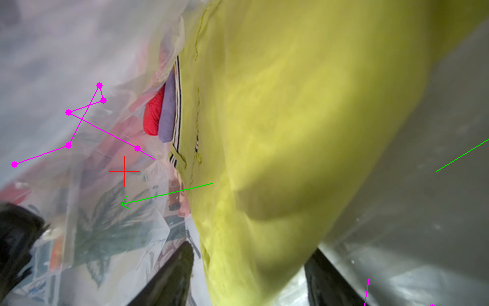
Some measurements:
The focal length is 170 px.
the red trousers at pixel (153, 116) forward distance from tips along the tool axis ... 0.326 m
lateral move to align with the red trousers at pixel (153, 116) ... left: 0.217 m
